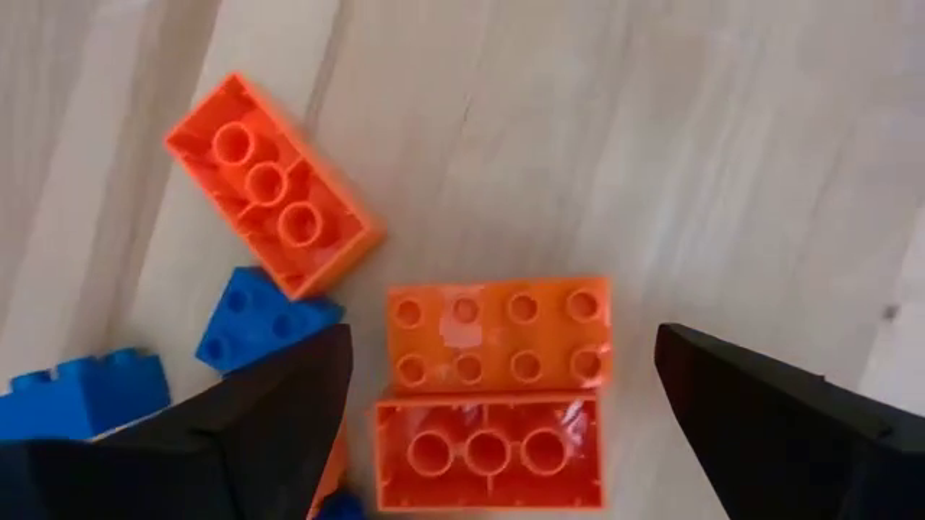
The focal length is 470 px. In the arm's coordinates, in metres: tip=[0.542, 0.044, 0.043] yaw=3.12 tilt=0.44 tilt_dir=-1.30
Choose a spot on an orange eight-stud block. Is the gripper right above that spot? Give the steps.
Orange eight-stud block: pixel (496, 335)
Where the gripper would land: (515, 333)
Offset right in the picture ≈ -0.006 m
Offset up in the picture ≈ -0.001 m
Picture right, in the arm's axes = (cos(yaw), sin(yaw)) = (cos(3.12), sin(3.12)) = (-1.000, 0.022)
Picture up, in the arm's axes = (-sin(yaw), cos(yaw)) = (-0.022, -1.000)
Move = offset right · picture right + offset up · picture up = -0.006 · (-1.000, 0.022) + (-0.001) · (-0.022, -1.000) = (0.006, 0.001) m
New position = tip + move = (0.542, 0.044) + (0.006, 0.001) = (0.548, 0.045) m
Length of the move = √(0.006² + 0.001²) = 0.006 m
Lined up (within 0.02 m)? 0.006 < 0.02, so yes
